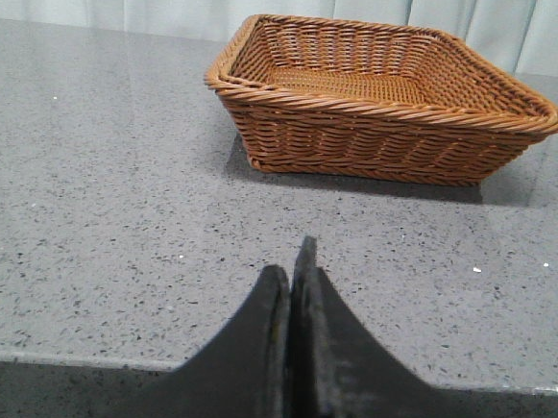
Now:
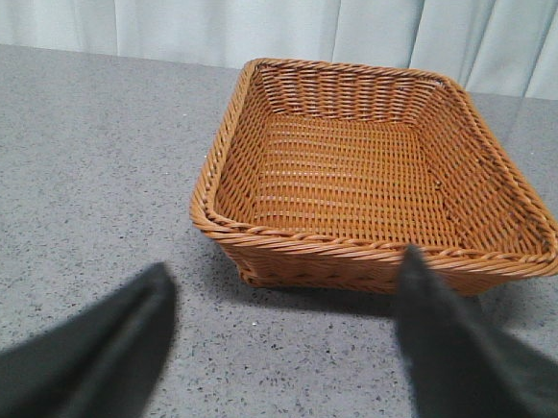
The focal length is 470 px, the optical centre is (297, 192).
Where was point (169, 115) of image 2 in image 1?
[175, 68]
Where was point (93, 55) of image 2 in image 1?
[100, 30]
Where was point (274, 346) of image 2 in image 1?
[286, 208]
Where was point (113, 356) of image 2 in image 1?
on the gripper
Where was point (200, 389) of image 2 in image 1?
[216, 230]
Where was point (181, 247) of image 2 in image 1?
[192, 146]
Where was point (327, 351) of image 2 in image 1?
[338, 213]
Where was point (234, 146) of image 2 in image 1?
[243, 61]
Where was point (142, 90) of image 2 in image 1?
[148, 53]
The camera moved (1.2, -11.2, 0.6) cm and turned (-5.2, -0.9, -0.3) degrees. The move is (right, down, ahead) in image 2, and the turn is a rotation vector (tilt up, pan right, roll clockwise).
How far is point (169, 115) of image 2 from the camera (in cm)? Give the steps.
Match in image 1: (175, 68)
Lens distortion: small
With the camera's turn undone = (175, 68) rotated by (5.2, 0.9, 0.3) degrees = (180, 21)
Shift in y = 21 - 115 = -94 px
Pixels from centre = 21 - 192 = -171 px
Depth = (focal length · move down - pixels from centre · move ahead) / shift = (470 · (-11.2) - (-171) · 0.6) / (-94) = (-5264 - (-102.6)) / (-94) = -5161.4 / (-94) = 54.9 cm
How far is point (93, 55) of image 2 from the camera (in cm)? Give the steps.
Match in image 1: (100, 30)
Lens distortion: small
With the camera's turn undone = (100, 30) rotated by (5.2, 0.9, 0.3) degrees = (103, -19)
Shift in y = -19 - 55 = -74 px
Pixels from centre = -19 - 192 = -211 px
Depth = (focal length · move down - pixels from centre · move ahead) / shift = (470 · (-11.2) - (-211) · 0.6) / (-74) = (-5264 - (-126.6)) / (-74) = -5137.4 / (-74) = 69.4 cm
